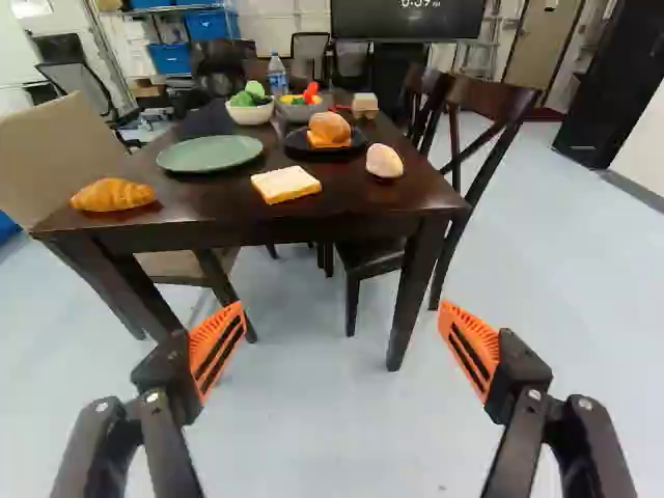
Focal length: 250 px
Input: Can you tell me whether the croissant at (115, 196) or the spot at (234, 150) is closer to the camera? Tell me briefly.
Output: The croissant at (115, 196), I think.
Input: 1.3 metres — is the green plate at (210, 155) closer than that to the camera? Return a boolean.
Output: True
Input: Can you estimate how far the croissant at (115, 196) is from the green plate at (210, 155)? Tell me briefly.
Output: Roughly 0.277 metres in a straight line.
Input: Compare the depth of the spot at (485, 19) and the spot at (480, 285). Which is farther? Answer in a sentence.
Output: The more distant is the spot at (485, 19).
Input: What's the range from the camera to the spot at (522, 459)? Tell me briefly.
Output: Estimated at 0.083 metres.
Input: Between the spot at (337, 335) and the spot at (572, 279), which is further from where the shot was taken? Tell me briefly.
Output: the spot at (572, 279)
